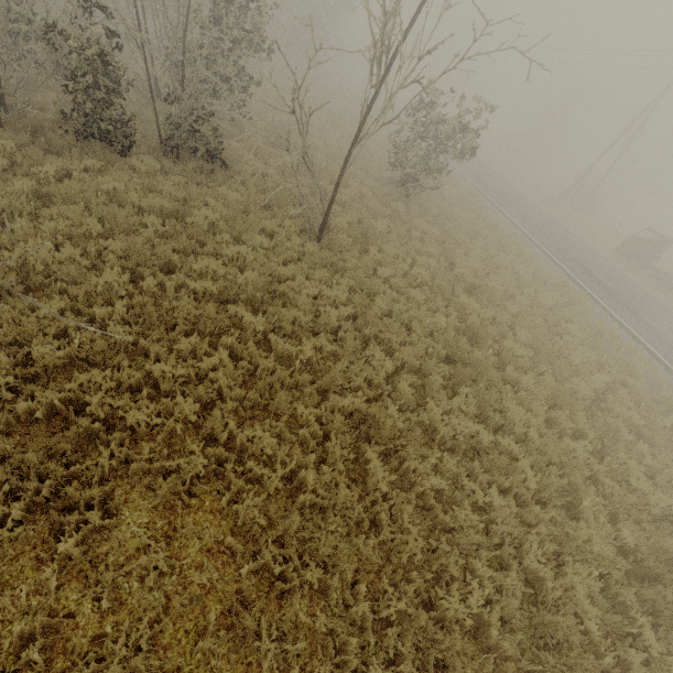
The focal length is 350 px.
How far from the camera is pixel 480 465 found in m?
6.77

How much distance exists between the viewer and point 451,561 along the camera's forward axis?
4928 millimetres

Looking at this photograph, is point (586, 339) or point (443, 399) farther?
point (586, 339)

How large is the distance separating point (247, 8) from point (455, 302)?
38.1 ft

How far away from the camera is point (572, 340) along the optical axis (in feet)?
36.6

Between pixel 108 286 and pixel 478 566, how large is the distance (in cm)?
762

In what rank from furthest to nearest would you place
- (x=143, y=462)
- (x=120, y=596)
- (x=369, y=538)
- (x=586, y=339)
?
(x=586, y=339), (x=369, y=538), (x=143, y=462), (x=120, y=596)

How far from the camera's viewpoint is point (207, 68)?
1214 cm

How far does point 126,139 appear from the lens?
1012 centimetres

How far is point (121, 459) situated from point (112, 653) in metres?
1.96

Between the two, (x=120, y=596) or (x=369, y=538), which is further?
(x=369, y=538)

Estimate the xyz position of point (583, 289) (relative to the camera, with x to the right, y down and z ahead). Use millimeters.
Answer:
(11566, -2234, 16552)

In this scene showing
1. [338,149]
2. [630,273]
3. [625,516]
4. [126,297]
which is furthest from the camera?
[630,273]

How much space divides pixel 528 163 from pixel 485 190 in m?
25.5

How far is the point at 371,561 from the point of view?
16.3 ft

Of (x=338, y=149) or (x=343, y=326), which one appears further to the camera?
(x=338, y=149)

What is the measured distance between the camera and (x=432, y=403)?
7.00 m

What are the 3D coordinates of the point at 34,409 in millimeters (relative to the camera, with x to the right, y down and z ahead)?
(-4009, 962, 4678)

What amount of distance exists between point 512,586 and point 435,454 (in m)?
2.06

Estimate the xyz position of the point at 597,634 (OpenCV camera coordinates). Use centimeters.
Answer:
(371, 424, 511)

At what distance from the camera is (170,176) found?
33.5ft

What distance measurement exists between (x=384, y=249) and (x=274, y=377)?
7.23m

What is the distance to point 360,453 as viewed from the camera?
19.6ft
